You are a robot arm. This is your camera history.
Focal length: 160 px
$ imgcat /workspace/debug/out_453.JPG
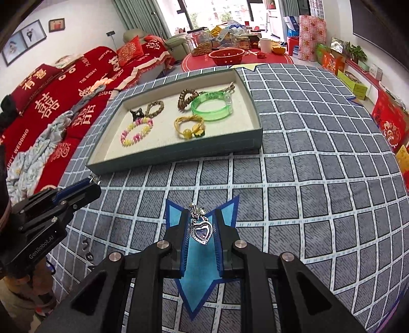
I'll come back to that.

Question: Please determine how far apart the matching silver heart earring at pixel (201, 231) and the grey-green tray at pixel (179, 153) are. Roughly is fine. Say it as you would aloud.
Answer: one hundred thirteen millimetres

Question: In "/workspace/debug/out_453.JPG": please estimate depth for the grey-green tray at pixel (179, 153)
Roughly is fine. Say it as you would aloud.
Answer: two hundred two millimetres

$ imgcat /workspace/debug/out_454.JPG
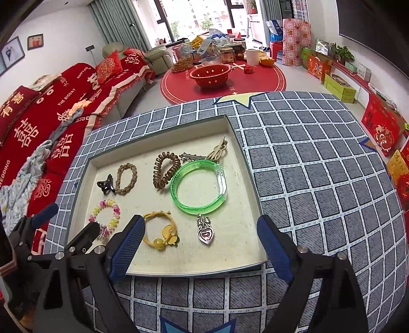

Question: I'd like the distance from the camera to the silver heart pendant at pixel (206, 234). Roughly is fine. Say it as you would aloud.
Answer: one hundred sixty-eight millimetres

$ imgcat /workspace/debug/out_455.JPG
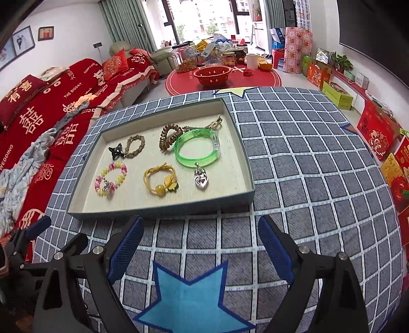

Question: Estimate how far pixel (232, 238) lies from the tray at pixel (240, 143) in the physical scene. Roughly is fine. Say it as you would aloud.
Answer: one hundred twenty-two millimetres

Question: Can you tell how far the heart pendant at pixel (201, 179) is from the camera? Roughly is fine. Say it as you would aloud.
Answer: two hundred eleven millimetres

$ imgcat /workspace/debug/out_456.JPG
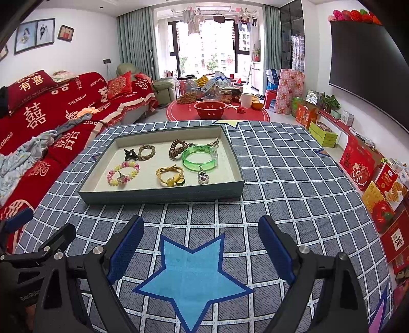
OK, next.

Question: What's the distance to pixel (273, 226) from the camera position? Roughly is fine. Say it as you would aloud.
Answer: eighty-nine millimetres

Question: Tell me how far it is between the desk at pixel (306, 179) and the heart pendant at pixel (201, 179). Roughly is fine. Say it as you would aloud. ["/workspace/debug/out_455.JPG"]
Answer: one hundred forty-eight millimetres

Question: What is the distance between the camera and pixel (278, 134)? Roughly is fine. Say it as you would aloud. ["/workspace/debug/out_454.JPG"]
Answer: two hundred thirty millimetres

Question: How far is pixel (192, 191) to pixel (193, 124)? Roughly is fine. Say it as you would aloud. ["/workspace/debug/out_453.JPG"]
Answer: one hundred nineteen millimetres

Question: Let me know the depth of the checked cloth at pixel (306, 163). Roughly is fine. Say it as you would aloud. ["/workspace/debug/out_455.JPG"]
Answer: one hundred ninety-seven millimetres

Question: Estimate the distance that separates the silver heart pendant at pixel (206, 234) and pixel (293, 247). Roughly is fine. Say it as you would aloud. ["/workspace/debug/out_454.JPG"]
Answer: one hundred thirteen millimetres

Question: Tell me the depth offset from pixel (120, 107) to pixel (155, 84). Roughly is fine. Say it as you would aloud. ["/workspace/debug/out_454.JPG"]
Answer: seven hundred twenty-four millimetres

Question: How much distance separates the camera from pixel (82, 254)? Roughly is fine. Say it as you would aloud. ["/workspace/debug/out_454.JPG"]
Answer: one hundred five millimetres

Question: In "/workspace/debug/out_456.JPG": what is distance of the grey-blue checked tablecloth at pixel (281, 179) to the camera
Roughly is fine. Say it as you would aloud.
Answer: two hundred sixty-nine millimetres

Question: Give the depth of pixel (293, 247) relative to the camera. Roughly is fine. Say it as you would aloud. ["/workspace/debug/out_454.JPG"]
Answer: sixty-eight millimetres

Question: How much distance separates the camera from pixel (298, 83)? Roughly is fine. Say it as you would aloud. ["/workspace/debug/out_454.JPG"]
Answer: one thousand two hundred seventy-two millimetres

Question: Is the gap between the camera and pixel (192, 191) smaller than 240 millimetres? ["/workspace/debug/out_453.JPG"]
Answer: yep

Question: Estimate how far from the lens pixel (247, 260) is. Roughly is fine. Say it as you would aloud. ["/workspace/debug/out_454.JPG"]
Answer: one hundred forty-five millimetres

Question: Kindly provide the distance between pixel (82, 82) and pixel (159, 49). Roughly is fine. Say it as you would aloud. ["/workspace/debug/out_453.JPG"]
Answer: one thousand sixty-four millimetres

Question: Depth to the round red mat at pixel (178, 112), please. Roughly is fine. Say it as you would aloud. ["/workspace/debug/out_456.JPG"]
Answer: nine hundred fifty-one millimetres

